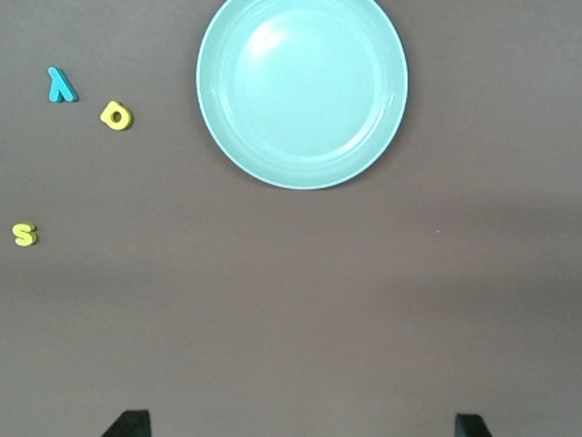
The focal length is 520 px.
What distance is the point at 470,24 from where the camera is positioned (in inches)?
19.17

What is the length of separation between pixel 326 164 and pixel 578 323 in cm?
33.8

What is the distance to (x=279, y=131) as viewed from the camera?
0.523m

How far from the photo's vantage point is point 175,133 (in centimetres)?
54.2

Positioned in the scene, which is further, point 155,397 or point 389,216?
point 155,397

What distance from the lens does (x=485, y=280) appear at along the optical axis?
1.802ft

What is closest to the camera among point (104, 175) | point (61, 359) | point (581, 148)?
point (581, 148)

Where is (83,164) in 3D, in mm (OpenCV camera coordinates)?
(-214, -56, 559)

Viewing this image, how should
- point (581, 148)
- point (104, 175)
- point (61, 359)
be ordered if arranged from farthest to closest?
point (61, 359) → point (104, 175) → point (581, 148)

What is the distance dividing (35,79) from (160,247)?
20.6 centimetres

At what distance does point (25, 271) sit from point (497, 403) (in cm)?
56.2

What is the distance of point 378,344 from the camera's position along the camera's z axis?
0.580 meters

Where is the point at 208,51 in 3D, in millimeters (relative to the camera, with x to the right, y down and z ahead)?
(-76, -156, 496)

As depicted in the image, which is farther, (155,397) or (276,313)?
(155,397)

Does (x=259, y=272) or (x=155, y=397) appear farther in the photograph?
(x=155, y=397)

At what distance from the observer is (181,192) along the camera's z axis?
0.557 meters

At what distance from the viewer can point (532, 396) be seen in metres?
0.578

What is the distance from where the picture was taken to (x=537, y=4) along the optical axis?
1.563 ft

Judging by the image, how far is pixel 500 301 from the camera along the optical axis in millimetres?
554

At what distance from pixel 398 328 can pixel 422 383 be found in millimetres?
77

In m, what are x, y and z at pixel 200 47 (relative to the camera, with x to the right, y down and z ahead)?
(-0.082, -0.158, 0.490)

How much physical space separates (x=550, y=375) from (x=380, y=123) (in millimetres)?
358

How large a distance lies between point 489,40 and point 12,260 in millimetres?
554
